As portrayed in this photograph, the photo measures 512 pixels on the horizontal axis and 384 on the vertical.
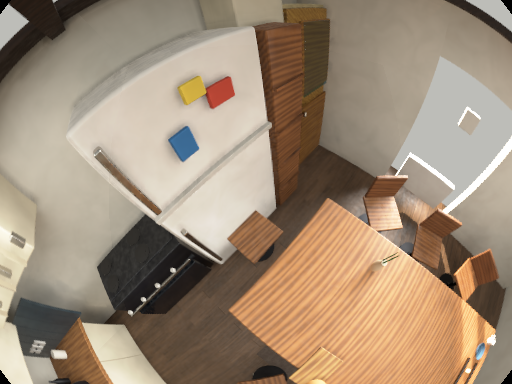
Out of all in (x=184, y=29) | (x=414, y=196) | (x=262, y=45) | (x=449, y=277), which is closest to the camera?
(x=262, y=45)

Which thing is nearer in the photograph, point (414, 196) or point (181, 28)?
point (181, 28)

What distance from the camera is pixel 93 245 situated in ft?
4.198

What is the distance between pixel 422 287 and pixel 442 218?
0.791 metres

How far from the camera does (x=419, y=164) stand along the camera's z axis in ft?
5.748

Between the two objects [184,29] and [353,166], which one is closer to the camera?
[184,29]

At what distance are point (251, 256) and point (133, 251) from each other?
114.5 cm

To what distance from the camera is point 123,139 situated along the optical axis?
0.632 metres

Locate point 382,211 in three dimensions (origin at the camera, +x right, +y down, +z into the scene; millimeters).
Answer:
(1423, 219, 1773)

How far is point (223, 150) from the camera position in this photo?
1154mm

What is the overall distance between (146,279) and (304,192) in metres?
2.203

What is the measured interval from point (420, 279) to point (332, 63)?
248.5 centimetres

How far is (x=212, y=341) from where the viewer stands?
167.3 centimetres

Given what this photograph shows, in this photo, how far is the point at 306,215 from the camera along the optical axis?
2.396 metres

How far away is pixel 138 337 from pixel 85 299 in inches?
35.47

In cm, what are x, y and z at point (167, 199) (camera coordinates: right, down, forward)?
(-51.6, 4.4, 101.2)

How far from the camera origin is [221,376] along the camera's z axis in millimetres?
1406

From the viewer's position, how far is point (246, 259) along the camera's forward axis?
7.200 ft

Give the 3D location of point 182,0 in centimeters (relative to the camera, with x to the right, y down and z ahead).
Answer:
(-52.2, -135.9, 75.4)

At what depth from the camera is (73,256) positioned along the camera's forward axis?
43.68 inches

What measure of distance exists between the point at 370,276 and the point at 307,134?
186.6 cm

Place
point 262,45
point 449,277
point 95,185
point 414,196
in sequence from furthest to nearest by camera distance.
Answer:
point 414,196
point 449,277
point 95,185
point 262,45

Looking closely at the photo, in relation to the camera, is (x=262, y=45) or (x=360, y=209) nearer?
(x=262, y=45)
